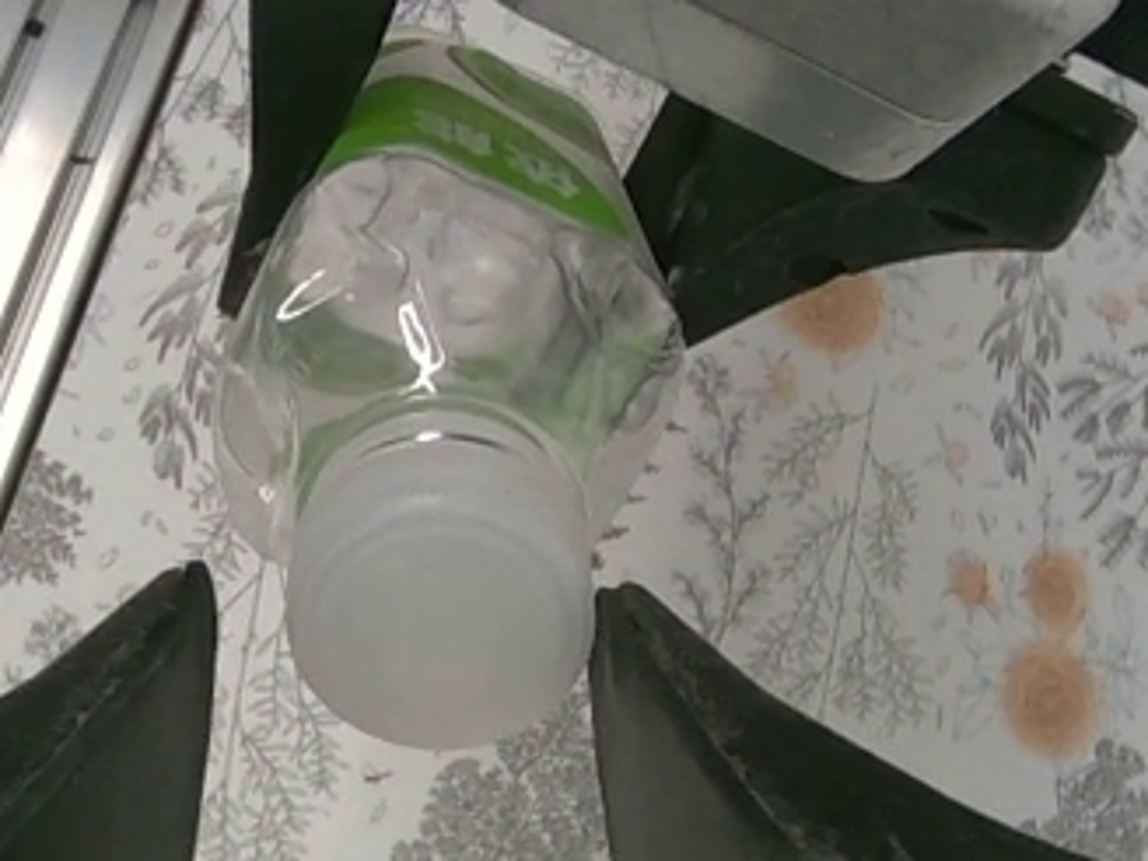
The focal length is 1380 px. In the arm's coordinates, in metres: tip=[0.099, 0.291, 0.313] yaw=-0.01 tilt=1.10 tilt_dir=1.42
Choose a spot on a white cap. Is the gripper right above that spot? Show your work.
White cap: pixel (435, 579)
Where the gripper would land: (400, 612)
Offset right in the picture ≈ 0.001 m
Offset up in the picture ≈ 0.002 m
Picture right, in the arm's axes = (cos(yaw), sin(yaw)) = (cos(-0.01), sin(-0.01)) = (1.000, -0.010)
Picture up, in the arm's axes = (-sin(yaw), cos(yaw)) = (0.010, 1.000)
Move = offset right · picture right + offset up · picture up = 0.001 · (1.000, -0.010) + 0.002 · (0.010, 1.000) = (0.001, 0.002) m
Goal = tip + move = (0.099, 0.291) + (0.001, 0.002) = (0.100, 0.293) m
Length of the move = √(0.001² + 0.002²) = 0.002 m
Lined up (within 0.02 m)? 0.002 < 0.02, so yes
